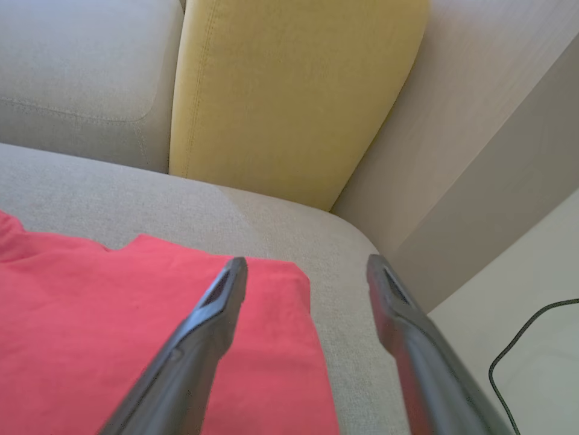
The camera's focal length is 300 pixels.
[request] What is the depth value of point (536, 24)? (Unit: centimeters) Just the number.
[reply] 30.0
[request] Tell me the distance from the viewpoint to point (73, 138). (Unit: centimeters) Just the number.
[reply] 43.5
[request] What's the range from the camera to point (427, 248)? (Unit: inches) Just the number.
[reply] 17.8
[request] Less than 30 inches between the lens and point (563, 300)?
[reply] yes
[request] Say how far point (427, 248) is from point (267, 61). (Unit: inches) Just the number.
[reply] 13.7
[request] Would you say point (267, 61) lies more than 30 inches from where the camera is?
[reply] no
